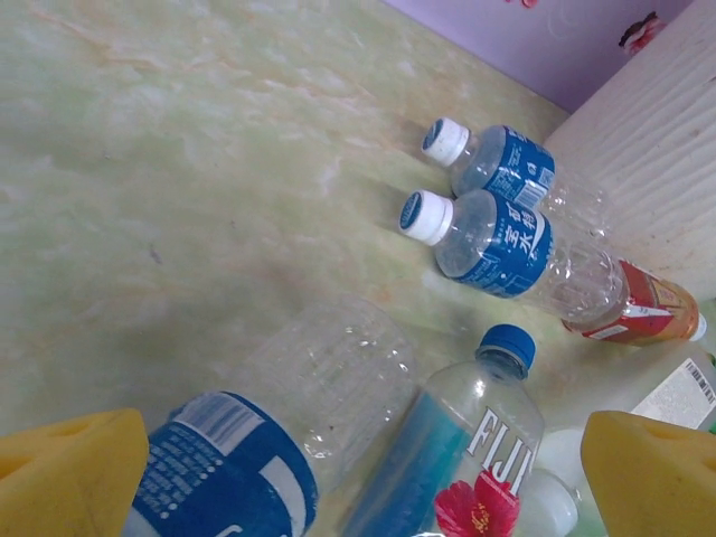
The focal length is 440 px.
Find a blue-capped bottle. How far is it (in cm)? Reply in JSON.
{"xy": [453, 472], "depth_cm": 18.2}
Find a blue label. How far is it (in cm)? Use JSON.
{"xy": [512, 262], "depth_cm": 26.6}
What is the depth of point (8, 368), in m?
0.168
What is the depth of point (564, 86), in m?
0.539
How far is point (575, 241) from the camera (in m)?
0.290
